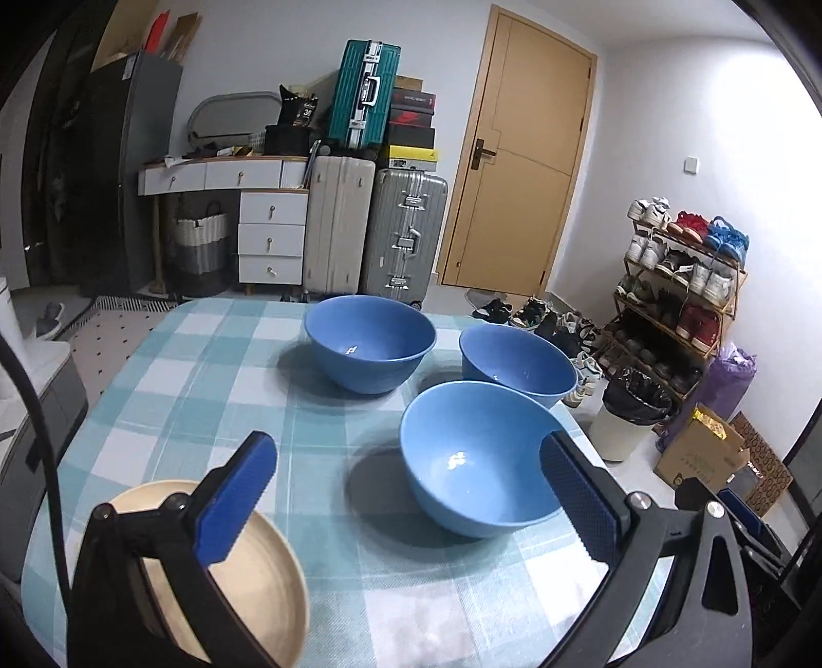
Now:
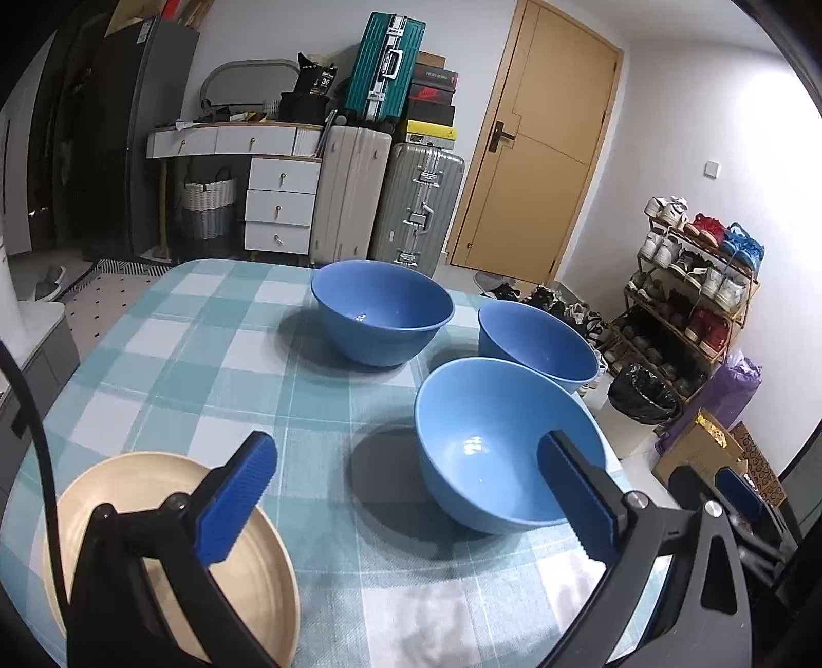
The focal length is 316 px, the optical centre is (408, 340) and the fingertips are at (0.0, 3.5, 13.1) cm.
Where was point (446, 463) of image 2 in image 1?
[431, 478]
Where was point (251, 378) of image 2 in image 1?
[256, 410]
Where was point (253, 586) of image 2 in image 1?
[268, 595]
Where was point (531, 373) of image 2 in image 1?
[509, 392]
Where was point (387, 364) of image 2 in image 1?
[378, 391]
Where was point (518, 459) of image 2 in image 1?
[502, 469]
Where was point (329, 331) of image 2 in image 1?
[323, 365]
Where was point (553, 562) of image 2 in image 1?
[540, 561]
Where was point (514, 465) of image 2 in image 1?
[499, 474]
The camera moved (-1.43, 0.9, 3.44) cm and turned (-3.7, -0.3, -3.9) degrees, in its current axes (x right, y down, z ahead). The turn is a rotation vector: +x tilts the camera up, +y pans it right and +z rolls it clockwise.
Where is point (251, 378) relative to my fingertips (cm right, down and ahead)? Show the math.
Same point in image 1: (256, 410)
Lens distortion: too large to triangulate
Estimated depth ~ 30.9 cm
Right of the camera ~ -16.8 cm
Down from the camera ~ 4.1 cm
Offset = (right, down, depth) - fingertips = (-16.8, 4.1, 30.9) - (0.0, 3.5, 13.1) = (-16.8, 0.6, 17.8) cm
If I closed now, would that point be between the fingertips? no
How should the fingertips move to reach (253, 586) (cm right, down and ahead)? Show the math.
Same point in image 1: (268, 595)
Lens distortion: too large to triangulate
Estimated depth ~ 13.7 cm
Right of the camera ~ -9.9 cm
Down from the camera ~ 15.7 cm
Offset = (right, down, depth) - fingertips = (-9.9, 15.7, 13.7) - (0.0, 3.5, 13.1) = (-9.9, 12.2, 0.6) cm
If I closed now, would that point be between the fingertips? no
